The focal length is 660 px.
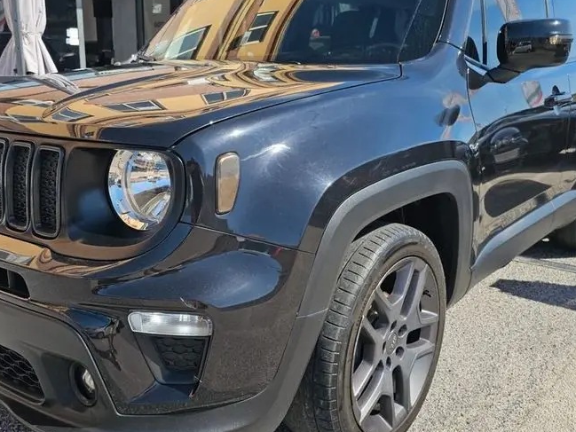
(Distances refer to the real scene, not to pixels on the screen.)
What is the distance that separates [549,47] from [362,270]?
50.6 inches

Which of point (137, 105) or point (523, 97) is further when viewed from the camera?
point (523, 97)

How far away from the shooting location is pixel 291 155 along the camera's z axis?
1.80 meters

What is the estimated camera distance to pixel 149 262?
162 centimetres

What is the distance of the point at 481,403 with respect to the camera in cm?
273

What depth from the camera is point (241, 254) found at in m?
1.68

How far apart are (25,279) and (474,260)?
1.77 metres

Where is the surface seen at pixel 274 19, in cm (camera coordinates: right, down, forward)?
(-6, -88, 296)

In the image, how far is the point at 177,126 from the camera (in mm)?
1679

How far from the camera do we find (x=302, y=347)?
186cm

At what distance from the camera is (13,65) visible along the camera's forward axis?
6.55 m

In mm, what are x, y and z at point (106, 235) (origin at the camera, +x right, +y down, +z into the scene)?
(-480, 52, 1725)

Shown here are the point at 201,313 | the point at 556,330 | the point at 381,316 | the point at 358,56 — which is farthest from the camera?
the point at 556,330

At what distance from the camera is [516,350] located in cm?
320

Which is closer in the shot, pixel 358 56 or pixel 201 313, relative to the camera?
pixel 201 313

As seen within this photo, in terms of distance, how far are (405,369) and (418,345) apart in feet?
0.40

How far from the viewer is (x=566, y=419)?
2.63 m

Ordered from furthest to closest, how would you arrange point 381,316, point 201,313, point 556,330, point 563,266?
1. point 563,266
2. point 556,330
3. point 381,316
4. point 201,313

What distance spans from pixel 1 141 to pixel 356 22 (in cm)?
154

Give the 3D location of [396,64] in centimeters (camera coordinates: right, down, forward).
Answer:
(40, -56, 245)

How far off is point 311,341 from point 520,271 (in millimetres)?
2845

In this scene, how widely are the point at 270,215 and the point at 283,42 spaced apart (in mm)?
1350

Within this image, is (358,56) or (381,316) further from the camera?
(358,56)
